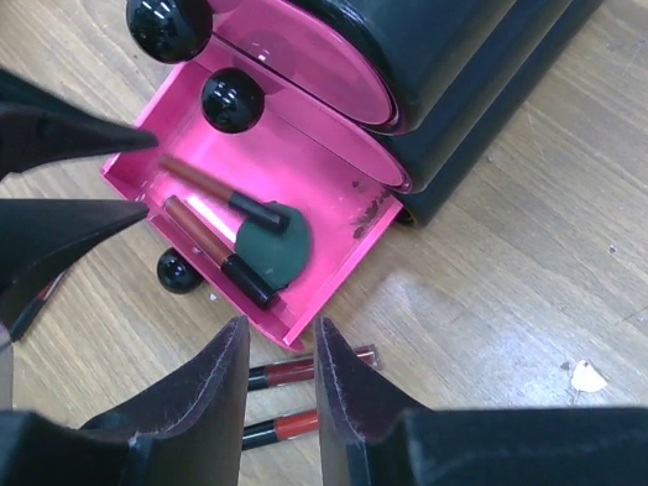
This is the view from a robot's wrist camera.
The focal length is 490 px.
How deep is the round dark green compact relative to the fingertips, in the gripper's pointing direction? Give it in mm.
111 millimetres
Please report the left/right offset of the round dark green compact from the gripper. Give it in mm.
left: 9 millimetres
